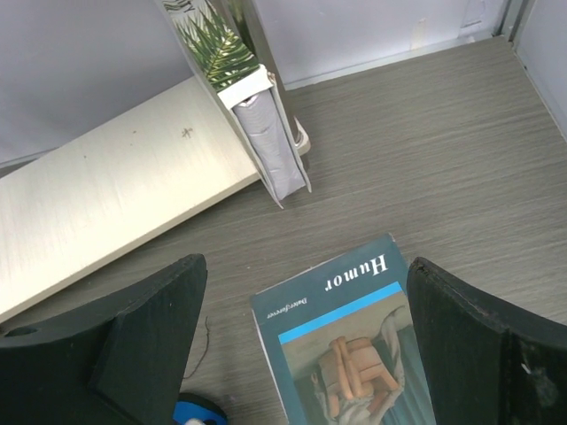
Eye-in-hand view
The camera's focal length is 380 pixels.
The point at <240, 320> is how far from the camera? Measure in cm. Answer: 45.6 cm from the camera.
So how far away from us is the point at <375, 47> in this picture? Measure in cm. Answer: 57.6 cm.
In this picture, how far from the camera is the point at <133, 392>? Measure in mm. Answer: Looks like 93 mm.
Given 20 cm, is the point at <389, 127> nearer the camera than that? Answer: no
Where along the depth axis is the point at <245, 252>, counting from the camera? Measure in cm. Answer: Close to 49.1 cm.
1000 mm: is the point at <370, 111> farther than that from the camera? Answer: no
